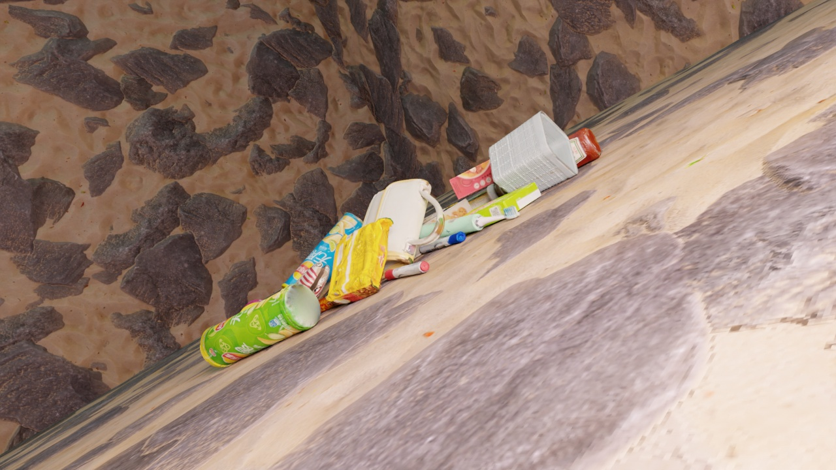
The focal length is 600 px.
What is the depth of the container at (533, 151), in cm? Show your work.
Opposite edges: (492, 178), (569, 141)
Physical span parallel to the image plane ≈ 13.8 cm
Apparent span = √((569 - 492)² + (178 - 141)²) = 85 px
Depth = focal length × physical span / apparent span = 600 × 13.8 / 85 = 97.4 cm
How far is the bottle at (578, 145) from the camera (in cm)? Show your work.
Opposite edges: (494, 193), (592, 132)
Physical span parallel to the image plane ≈ 20.2 cm
Apparent span = √((592 - 494)² + (193 - 132)²) = 115 px
Depth = focal length × physical span / apparent span = 600 × 20.2 / 115 = 105.4 cm
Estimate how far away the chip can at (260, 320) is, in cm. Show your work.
Opposite edges: (200, 352), (318, 299)
Physical span parallel to the image plane ≈ 20.1 cm
Apparent span = √((318 - 200)² + (352 - 299)²) = 129 px
Depth = focal length × physical span / apparent span = 600 × 20.1 / 129 = 93.5 cm
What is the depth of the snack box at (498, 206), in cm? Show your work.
Opposite edges: (443, 235), (541, 192)
Physical span parallel to the image plane ≈ 17.0 cm
Apparent span = √((541 - 443)² + (235 - 192)²) = 107 px
Depth = focal length × physical span / apparent span = 600 × 17.0 / 107 = 95.3 cm
